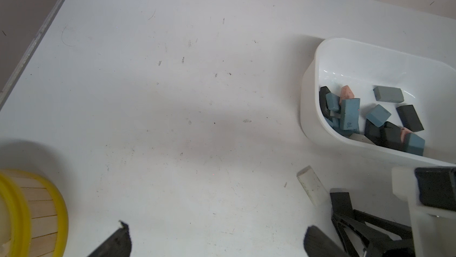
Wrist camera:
Which would be closer to the fingertips, the blue eraser at <377, 116> or the dark eraser at <406, 111>? Answer: the blue eraser
